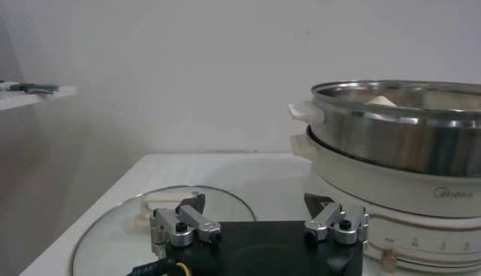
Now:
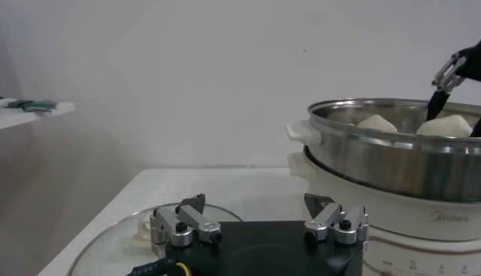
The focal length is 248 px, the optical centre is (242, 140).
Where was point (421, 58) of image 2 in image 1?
[428, 41]
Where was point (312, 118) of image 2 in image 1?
[315, 97]
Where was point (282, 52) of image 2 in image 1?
[286, 35]
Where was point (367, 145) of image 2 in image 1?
[370, 121]
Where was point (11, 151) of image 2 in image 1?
[15, 137]
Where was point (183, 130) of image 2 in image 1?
[185, 114]
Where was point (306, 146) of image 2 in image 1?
[309, 126]
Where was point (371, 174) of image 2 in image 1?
[375, 151]
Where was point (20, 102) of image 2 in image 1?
[22, 85]
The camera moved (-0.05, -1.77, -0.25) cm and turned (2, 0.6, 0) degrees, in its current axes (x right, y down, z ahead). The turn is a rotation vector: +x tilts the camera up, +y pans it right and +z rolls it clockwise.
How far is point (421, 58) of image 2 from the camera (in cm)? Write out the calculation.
Match in image 1: (428, 41)
Lens distortion: small
Without the rotation = (428, 41) rotated by (-2, -0.6, 0) degrees = (422, 52)
Disparity in y = 52 - 58 = -6 px, too small to triangulate
Estimated depth ≈ 63.1 cm
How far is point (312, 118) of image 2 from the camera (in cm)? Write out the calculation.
Match in image 1: (315, 97)
Lens distortion: small
Without the rotation = (315, 97) rotated by (-2, -0.6, 0) degrees = (312, 106)
Disparity in y = 106 - 118 = -12 px
Pixels from centre = 106 - 140 = -34 px
Depth = (focal length * move down - pixels from centre * move ahead) / disparity = (248 * (-1.77) - (-34) * (-0.25)) / (-12) = (-438.96 - 8.5) / (-12) = -447.46 / (-12) = 37.3 cm
